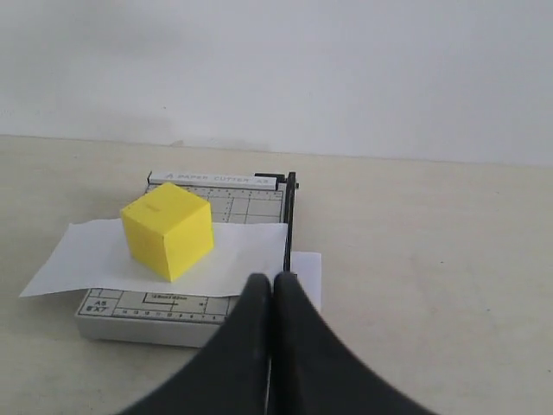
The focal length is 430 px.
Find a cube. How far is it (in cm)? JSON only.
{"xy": [168, 224], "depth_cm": 39.3}
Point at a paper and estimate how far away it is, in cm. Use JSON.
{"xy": [91, 257], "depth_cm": 44.8}
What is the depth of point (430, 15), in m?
0.537
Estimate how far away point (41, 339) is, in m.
0.408
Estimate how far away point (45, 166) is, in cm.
65.3
